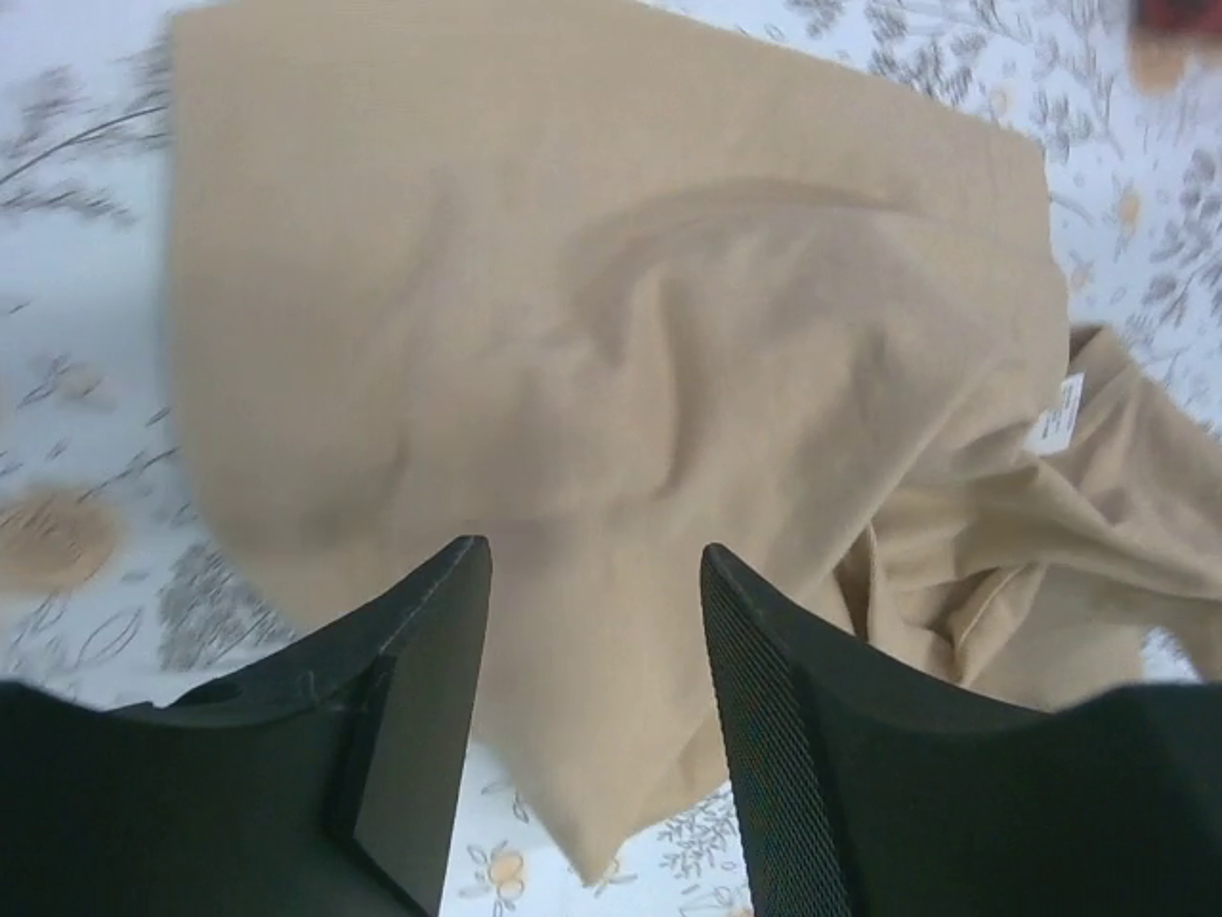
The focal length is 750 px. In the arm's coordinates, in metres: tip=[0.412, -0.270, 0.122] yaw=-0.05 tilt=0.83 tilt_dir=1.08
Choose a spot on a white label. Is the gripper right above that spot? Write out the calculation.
White label: pixel (1051, 438)
Spot straight below the gripper: (468, 484)
Offset right in the picture ≈ 0.205 m
Offset up in the picture ≈ 0.010 m
Picture right, in the arm's axes = (cos(yaw), sin(yaw)) = (cos(-0.05), sin(-0.05)) = (0.999, -0.050)
Picture up, in the arm's axes = (-sin(yaw), cos(yaw)) = (0.050, 0.999)
Move = offset right × picture right + offset up × picture up = 0.205 × (0.999, -0.050) + 0.010 × (0.050, 0.999) = (0.205, 0.000) m
Goal = tip + move = (0.412, -0.270) + (0.205, 0.000) = (0.617, -0.270) m
Length of the move = √(0.205² + 0.000²) = 0.205 m
Lined up (within 0.02 m)? 0.205 ≥ 0.02, so no
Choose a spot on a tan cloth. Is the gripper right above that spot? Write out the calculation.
Tan cloth: pixel (608, 287)
Spot straight below the gripper: (468, 484)
Offset right in the picture ≈ 0.047 m
Offset up in the picture ≈ 0.060 m
Picture right, in the arm's axes = (cos(yaw), sin(yaw)) = (cos(-0.05), sin(-0.05)) = (0.999, -0.050)
Picture up, in the arm's axes = (-sin(yaw), cos(yaw)) = (0.050, 0.999)
Move = offset right × picture right + offset up × picture up = 0.047 × (0.999, -0.050) + 0.060 × (0.050, 0.999) = (0.050, 0.058) m
Goal = tip + move = (0.412, -0.270) + (0.050, 0.058) = (0.462, -0.212) m
Length of the move = √(0.050² + 0.058²) = 0.077 m
Lined up (within 0.02 m)? 0.077 ≥ 0.02, so no
